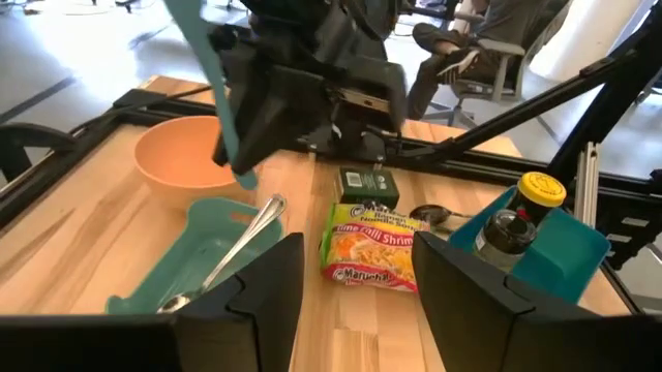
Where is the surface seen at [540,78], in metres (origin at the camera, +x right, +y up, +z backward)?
(2.145, 1.154, -3.431)

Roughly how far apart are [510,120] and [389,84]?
14.91 inches

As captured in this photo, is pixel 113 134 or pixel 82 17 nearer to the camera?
pixel 113 134

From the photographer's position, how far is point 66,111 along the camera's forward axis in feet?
6.740

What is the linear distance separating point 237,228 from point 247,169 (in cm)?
15.9

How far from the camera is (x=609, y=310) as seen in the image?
0.399 m

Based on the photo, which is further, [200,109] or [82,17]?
[82,17]

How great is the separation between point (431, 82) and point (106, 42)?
2885 mm

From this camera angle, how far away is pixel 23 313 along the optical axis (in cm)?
29.4

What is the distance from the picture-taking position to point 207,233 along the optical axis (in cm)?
36.9

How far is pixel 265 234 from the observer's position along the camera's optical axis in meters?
0.348

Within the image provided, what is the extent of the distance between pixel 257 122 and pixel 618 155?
10.393 feet

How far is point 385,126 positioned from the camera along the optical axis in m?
0.243

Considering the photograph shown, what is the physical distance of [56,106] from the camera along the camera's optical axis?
6.785 feet

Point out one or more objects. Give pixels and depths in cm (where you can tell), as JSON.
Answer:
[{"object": "shrimp ramen packet", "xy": [372, 246], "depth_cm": 36.7}, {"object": "teal dish", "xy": [198, 264], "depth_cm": 35.4}, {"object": "metal spoon", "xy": [271, 211], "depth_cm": 34.7}, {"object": "green box", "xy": [368, 183], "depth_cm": 46.8}, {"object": "orange bowl", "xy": [191, 156], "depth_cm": 44.4}, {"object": "flat teal strip-shaped utensil", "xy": [212, 63]}]

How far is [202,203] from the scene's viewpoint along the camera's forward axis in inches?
13.75

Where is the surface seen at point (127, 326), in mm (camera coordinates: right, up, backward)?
(-21, -14, -34)

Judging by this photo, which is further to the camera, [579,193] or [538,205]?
[579,193]
